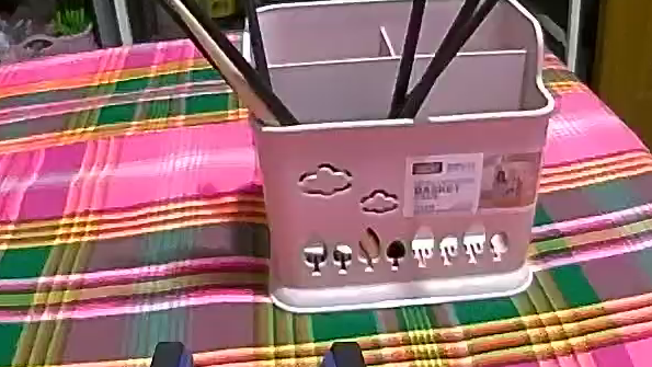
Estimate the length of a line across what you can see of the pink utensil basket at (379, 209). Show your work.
True size: about 14.0 cm
Edge pixels: (259, 161), (544, 140)
Size in pixels = sqrt((544 - 259)^2 + (161 - 140)^2) = 286 px
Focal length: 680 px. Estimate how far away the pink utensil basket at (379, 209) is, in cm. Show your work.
Depth = focal length * true size / size in pixels = 680 * 14.0 / 286 = 33.3 cm
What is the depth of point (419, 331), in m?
0.338
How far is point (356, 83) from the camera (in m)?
0.342
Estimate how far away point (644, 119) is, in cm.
159.8
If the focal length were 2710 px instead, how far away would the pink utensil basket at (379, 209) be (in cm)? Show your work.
Depth = focal length * true size / size in pixels = 2710 * 14.0 / 286 = 132.7 cm
